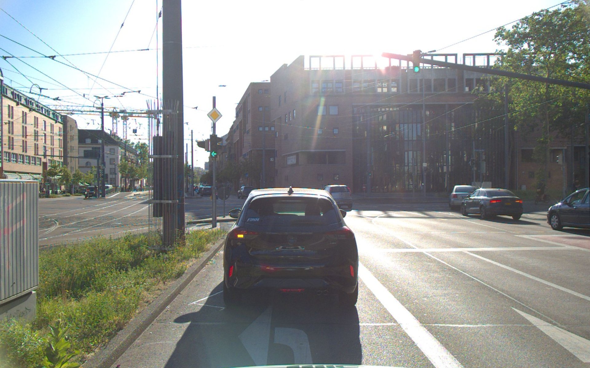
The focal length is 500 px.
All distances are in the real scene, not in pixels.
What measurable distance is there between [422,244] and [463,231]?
4.24m

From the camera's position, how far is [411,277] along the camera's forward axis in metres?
8.26

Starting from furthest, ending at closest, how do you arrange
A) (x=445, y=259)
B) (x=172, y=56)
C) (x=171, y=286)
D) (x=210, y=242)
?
(x=210, y=242)
(x=172, y=56)
(x=445, y=259)
(x=171, y=286)

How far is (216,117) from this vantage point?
714 inches

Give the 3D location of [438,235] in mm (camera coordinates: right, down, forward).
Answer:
(4225, 1585, 15165)

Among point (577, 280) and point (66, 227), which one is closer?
point (577, 280)

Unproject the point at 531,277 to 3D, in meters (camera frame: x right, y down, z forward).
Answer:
(3.89, 1.55, 8.33)

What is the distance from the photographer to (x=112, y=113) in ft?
92.0

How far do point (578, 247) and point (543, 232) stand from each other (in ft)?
13.5

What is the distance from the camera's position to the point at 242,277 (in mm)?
5747

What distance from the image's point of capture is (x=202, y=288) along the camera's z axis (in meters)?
7.45

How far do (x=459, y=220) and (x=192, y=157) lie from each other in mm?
60597

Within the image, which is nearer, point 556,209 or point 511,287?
point 511,287

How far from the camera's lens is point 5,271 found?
4451mm

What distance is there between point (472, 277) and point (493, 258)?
8.13 feet

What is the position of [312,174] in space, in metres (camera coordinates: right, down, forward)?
(1.84, -1.02, 74.81)

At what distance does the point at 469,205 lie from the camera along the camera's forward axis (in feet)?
83.7

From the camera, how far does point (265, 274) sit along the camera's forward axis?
18.6ft

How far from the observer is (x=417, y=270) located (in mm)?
8912

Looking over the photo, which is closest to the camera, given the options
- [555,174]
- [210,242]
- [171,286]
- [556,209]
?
[171,286]

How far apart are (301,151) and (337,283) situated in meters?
69.2

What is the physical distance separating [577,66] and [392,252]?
125 ft

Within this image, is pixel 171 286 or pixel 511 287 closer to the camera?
pixel 171 286
